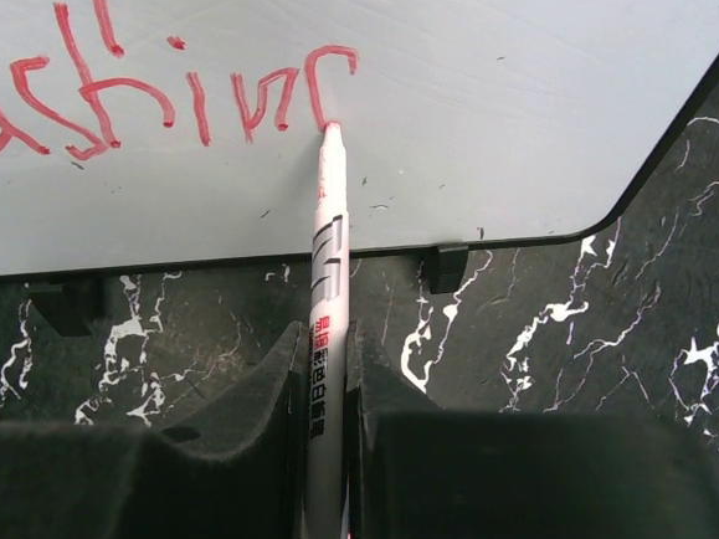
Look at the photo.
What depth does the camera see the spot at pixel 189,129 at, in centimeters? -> 16
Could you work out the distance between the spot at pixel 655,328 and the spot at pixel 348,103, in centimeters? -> 21
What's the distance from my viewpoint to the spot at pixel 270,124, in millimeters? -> 161
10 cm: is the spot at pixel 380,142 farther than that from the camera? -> yes
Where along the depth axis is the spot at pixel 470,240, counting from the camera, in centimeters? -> 22
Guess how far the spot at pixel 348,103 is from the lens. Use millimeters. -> 157
